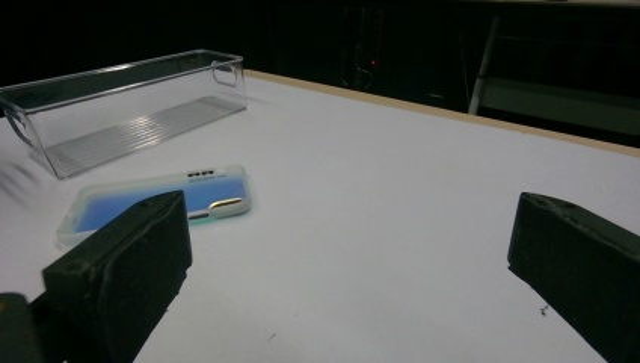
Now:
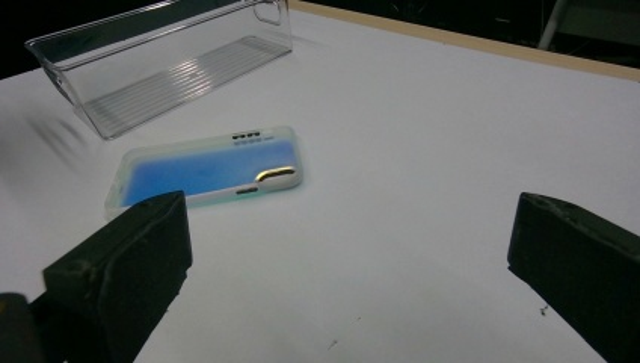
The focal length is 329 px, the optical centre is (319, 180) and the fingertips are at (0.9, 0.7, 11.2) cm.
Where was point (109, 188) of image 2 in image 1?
[62, 218]
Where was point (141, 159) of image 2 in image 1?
[96, 194]
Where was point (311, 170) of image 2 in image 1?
[260, 200]
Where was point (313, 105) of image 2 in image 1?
[263, 150]
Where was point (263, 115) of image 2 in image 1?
[216, 158]
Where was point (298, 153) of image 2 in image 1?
[247, 187]
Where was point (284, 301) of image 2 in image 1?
[229, 304]
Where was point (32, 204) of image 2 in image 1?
out of view
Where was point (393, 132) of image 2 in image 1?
[333, 170]
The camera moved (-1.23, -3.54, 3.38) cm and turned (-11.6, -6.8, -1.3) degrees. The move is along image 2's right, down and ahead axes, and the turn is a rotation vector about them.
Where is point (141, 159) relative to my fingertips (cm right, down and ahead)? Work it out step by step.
In image 1: (96, 194)
Lens distortion: small
With the camera's turn undone = (96, 194) rotated by (11.6, 6.8, 1.3) degrees = (147, 124)
Shift in y = 124 - 159 = -35 px
Pixels from centre = 124 - 180 = -56 px
Depth = (focal length * move down - pixels from centre * move ahead) / shift = (329 * (-3.54) - (-56) * 3.38) / (-35) = (-1164.66 - (-189.28)) / (-35) = -975.38 / (-35) = 27.9 cm
Right of the camera = (x - centre x) * depth / focal length = (141 - 319) * 27.9 / 329 = -15.1 cm
Down from the camera = (y - centre y) * depth / focal length = (159 - 180) * 27.9 / 329 = -1.8 cm
Offset = (right, down, depth) - fingertips = (-15.1, -1.8, 27.9) - (0.9, 0.7, 11.2) = (-16.0, -2.5, 16.7) cm
Is that point where the fingertips would close? no
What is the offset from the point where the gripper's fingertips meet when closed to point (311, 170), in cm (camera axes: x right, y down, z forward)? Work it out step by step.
In image 1: (260, 200)
Lens distortion: small
With the camera's turn undone = (260, 200) rotated by (11.6, 6.8, 1.3) degrees = (300, 132)
Shift in y = 132 - 170 = -38 px
Pixels from centre = 132 - 180 = -48 px
Depth = (focal length * move down - pixels from centre * move ahead) / shift = (329 * (-3.54) - (-48) * 3.38) / (-38) = (-1164.66 - (-162.24)) / (-38) = -1002.42 / (-38) = 26.4 cm
Right of the camera = (x - centre x) * depth / focal length = (311 - 319) * 26.4 / 329 = -0.6 cm
Down from the camera = (y - centre y) * depth / focal length = (170 - 180) * 26.4 / 329 = -0.8 cm
Offset = (right, down, depth) - fingertips = (-0.6, -0.8, 26.4) - (0.9, 0.7, 11.2) = (-1.5, -1.5, 15.2) cm
Is that point where the fingertips would close? no
